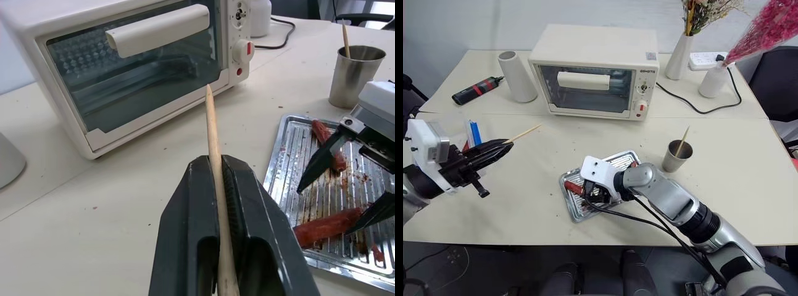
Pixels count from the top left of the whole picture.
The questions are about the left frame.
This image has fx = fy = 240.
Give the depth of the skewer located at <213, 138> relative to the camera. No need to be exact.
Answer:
~11 centimetres
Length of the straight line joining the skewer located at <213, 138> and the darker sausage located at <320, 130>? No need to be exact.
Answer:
~28 centimetres
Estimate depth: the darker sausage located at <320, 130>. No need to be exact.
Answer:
~33 centimetres
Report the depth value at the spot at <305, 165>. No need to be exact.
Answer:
~31 centimetres
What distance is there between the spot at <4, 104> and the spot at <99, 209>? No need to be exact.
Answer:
~42 centimetres
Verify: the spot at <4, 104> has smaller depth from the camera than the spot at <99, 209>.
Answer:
no
